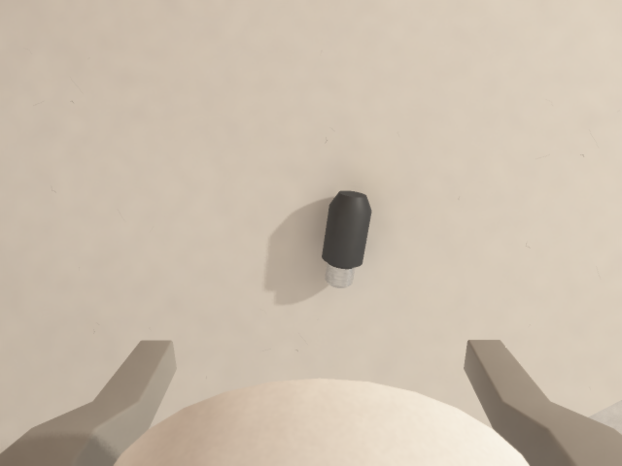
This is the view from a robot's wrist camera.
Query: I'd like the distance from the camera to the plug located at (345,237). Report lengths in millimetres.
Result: 209 mm
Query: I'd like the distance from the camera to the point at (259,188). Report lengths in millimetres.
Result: 228 mm
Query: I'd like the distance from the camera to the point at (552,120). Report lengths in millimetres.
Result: 205 mm
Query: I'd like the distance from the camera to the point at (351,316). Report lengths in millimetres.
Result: 245 mm
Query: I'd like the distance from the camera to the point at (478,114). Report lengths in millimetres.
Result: 207 mm
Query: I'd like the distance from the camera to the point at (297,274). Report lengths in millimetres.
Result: 240 mm
